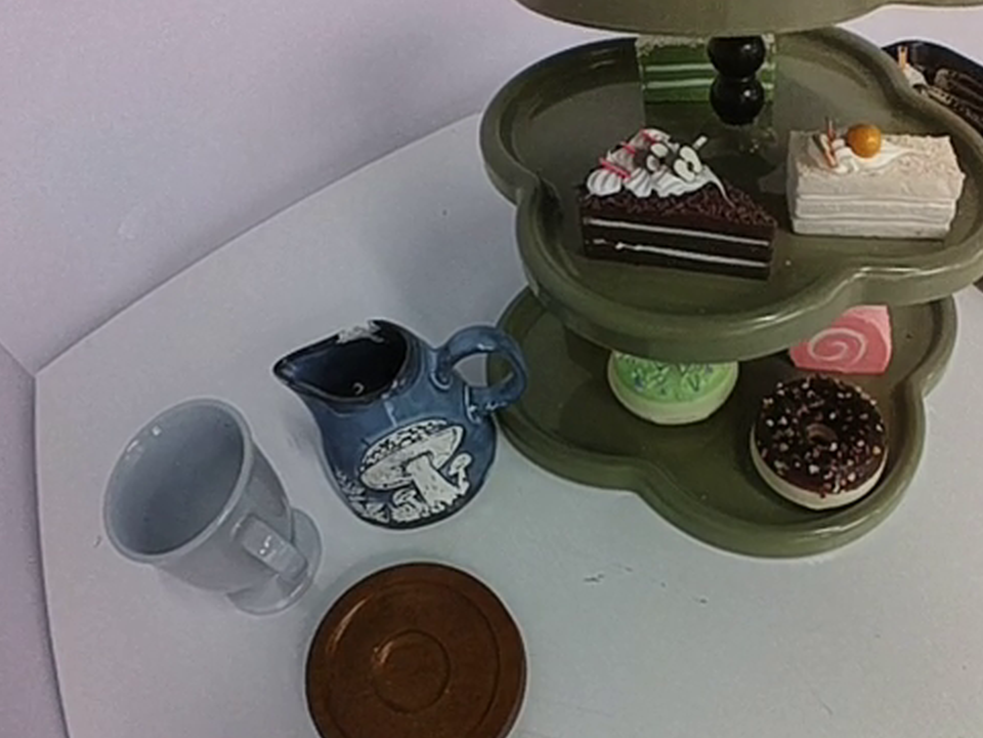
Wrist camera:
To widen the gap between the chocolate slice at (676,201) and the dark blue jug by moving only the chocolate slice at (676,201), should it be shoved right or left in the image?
Right
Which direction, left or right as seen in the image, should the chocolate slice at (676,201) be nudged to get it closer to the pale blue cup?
Left
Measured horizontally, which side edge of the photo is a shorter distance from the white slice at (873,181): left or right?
Right
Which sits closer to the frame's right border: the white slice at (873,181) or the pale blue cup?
The white slice
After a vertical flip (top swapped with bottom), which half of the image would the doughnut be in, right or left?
Right
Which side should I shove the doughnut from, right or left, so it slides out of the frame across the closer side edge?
Left
